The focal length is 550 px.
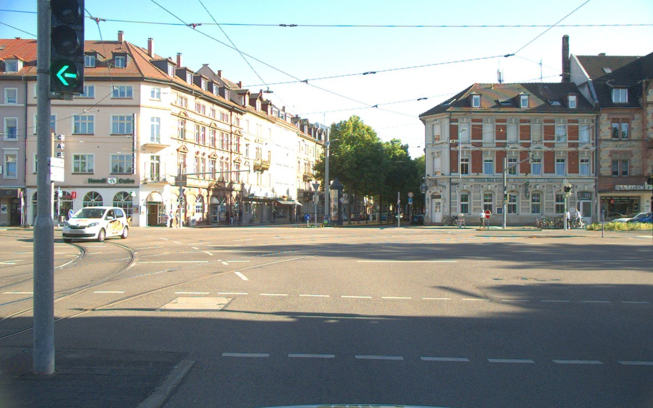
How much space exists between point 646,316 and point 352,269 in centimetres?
652

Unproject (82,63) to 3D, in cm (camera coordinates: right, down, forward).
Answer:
(-216, -113, 476)

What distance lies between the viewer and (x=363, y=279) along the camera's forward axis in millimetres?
11555

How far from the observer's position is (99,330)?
6465mm

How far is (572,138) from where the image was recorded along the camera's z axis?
2241 inches

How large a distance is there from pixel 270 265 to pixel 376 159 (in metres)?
55.4

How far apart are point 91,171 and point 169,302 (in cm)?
5293

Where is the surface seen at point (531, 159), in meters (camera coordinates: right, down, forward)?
(16.74, -3.25, 46.01)

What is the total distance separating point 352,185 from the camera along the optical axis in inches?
2860

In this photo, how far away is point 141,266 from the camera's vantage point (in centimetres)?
1381

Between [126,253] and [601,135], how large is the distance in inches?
2088

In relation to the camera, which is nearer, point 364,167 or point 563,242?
point 563,242

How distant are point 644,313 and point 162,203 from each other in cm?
5416

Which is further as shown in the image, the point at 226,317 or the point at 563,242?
the point at 563,242

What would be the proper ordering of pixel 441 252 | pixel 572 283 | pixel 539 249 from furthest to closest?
pixel 539 249
pixel 441 252
pixel 572 283

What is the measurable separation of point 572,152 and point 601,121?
4298 mm

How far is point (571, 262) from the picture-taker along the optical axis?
15.5 m

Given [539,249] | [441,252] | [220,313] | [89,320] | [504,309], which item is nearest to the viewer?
[89,320]

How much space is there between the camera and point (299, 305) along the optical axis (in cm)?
840

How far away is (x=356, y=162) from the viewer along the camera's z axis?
6828 cm

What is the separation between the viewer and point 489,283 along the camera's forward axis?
11.2m

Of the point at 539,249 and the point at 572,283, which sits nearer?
the point at 572,283

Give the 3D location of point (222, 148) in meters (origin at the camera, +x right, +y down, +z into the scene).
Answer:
(-13.96, -6.32, 70.20)
